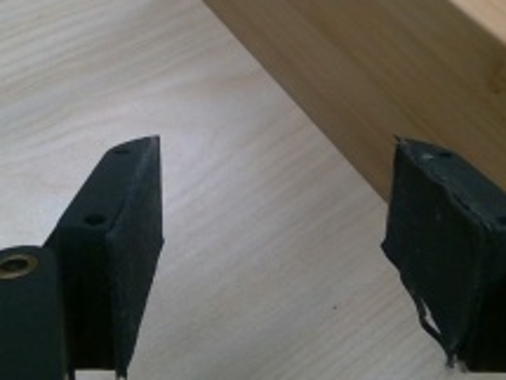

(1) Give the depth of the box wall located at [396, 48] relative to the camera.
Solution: 130 millimetres.
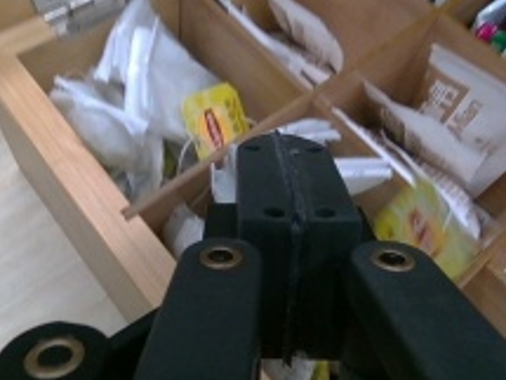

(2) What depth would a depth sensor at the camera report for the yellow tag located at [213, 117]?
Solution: 173 millimetres.
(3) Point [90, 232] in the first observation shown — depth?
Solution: 71 millimetres.
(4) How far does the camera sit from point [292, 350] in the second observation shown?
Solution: 89 millimetres.
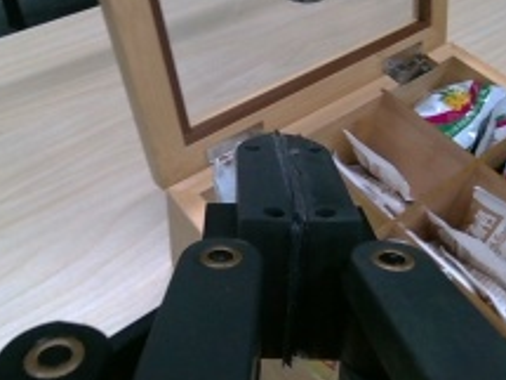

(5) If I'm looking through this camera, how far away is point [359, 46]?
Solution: 313 millimetres.
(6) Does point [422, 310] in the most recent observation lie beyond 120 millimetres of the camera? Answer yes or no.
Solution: No.
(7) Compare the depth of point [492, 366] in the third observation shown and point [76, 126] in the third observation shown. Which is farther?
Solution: Point [76, 126] in the third observation shown.
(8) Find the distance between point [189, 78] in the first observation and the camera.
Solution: 188 millimetres.
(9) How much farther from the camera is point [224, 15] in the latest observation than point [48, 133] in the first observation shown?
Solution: 79 millimetres.
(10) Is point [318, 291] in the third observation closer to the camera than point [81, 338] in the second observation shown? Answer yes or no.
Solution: No.
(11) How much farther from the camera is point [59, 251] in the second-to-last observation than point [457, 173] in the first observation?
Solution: 121 millimetres.
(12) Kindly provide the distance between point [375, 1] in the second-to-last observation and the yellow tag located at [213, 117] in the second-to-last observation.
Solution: 91 millimetres.
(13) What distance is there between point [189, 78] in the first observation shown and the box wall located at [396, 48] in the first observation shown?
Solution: 84 millimetres.
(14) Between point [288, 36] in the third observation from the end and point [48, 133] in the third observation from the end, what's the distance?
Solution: 88 millimetres.
